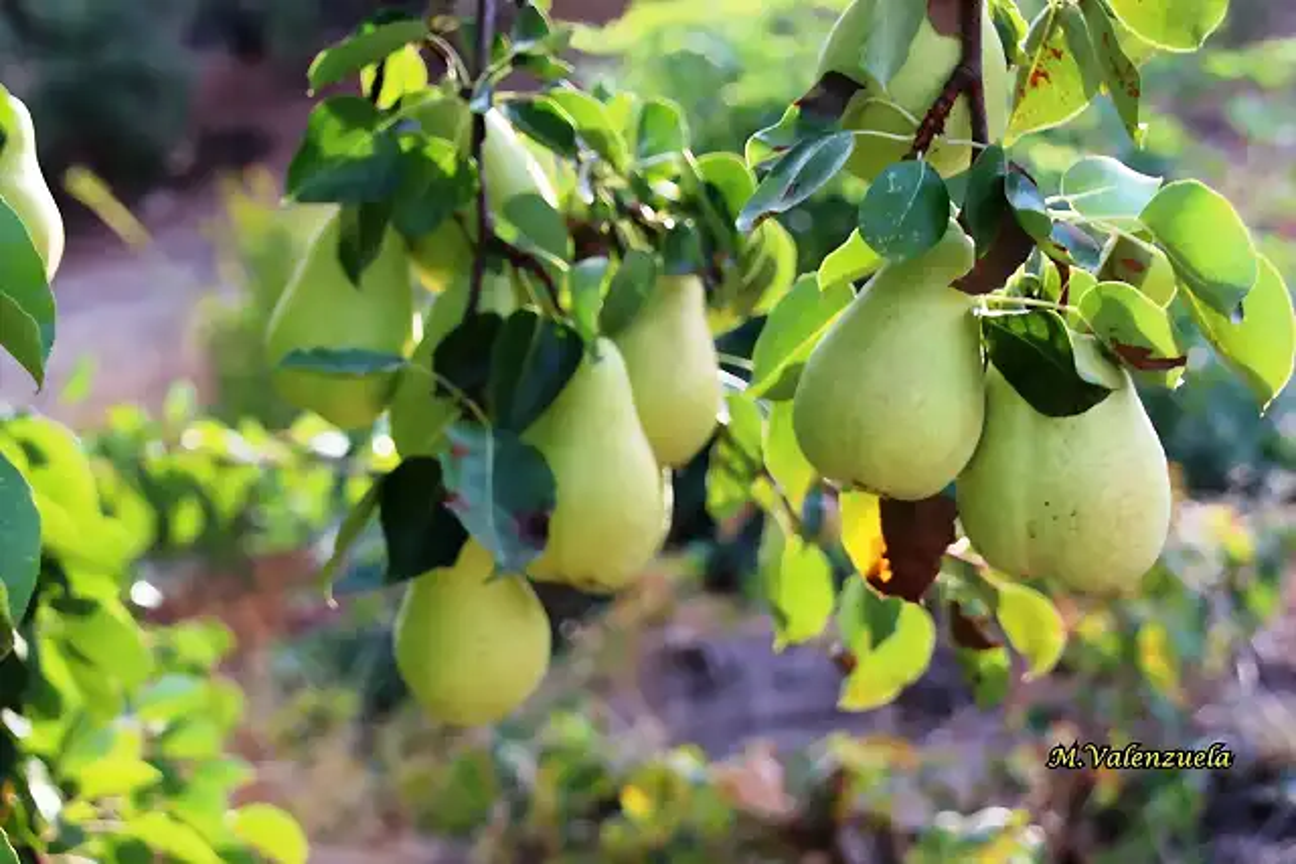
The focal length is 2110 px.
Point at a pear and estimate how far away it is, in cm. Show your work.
Location: (898, 379)
Opposite edges: (861, 486), (952, 221)
Size in pixels = √((952 − 861)² + (486 − 221)²) = 280 px
Real size ≈ 8.9 cm
Distance from the camera = focal length × real size ÷ size in pixels = 2110 × 8.9 ÷ 280 = 67.1 cm
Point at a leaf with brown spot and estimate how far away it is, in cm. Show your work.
Location: (916, 545)
Opposite edges: (900, 597), (930, 498)
Size in pixels = √((930 − 900)² + (597 − 498)²) = 103 px
Real size ≈ 3.6 cm
Distance from the camera = focal length × real size ÷ size in pixels = 2110 × 3.6 ÷ 103 = 73.7 cm
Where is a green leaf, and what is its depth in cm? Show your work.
Location: (501, 492)
Opposite edges: (466, 423), (531, 561)
Size in pixels = √((531 − 466)² + (561 − 423)²) = 153 px
Real size ≈ 5.4 cm
Distance from the camera = focal length × real size ÷ size in pixels = 2110 × 5.4 ÷ 153 = 74.5 cm
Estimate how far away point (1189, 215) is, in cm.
66.1
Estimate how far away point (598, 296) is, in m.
0.808
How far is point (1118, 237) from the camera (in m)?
0.694
